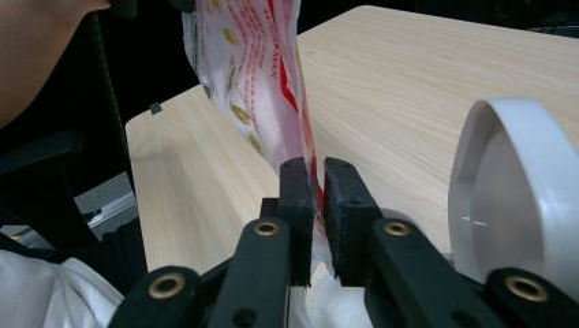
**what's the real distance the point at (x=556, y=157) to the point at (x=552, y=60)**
It's about 16.6 in.

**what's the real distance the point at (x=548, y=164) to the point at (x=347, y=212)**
It's about 1.9 in.

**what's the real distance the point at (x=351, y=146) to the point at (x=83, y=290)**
It's about 13.9 in.

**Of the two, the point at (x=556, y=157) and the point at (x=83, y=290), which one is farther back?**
The farther one is the point at (x=83, y=290).

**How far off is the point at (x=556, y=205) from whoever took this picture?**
Estimated at 2.5 in.

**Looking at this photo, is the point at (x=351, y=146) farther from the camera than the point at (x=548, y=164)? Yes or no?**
yes

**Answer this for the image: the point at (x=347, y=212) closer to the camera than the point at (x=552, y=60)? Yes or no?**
yes

